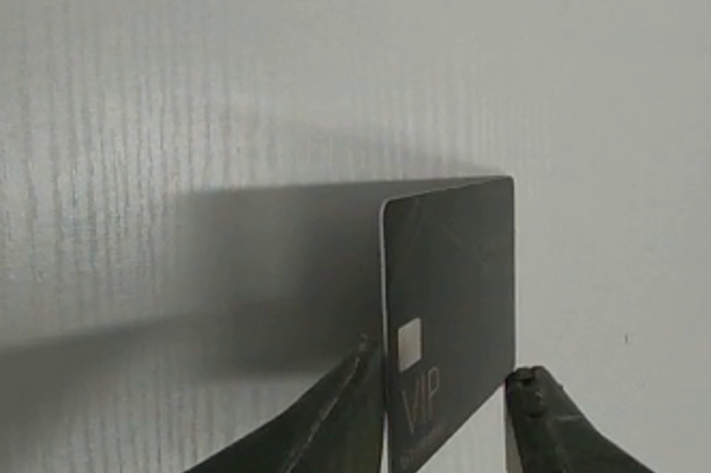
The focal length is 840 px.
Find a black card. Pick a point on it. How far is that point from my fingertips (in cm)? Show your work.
Where the fingertips would meet: pixel (442, 383), depth ~ 14.9 cm
Black card: pixel (446, 236), depth ~ 17.5 cm
Ahead = object depth - fingertip depth = 17.5 - 14.9 = 2.6 cm
Right of the fingertips ~ 0.0 cm
Down from the fingertips ~ -2.7 cm
Distance = sqrt(ahead**2 + right**2 + down**2) = sqrt(2.6**2 + 0.0**2 + (-2.7)**2) = 3.7 cm
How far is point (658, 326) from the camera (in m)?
0.279
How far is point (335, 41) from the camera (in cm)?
17.6
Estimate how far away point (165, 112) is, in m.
0.151
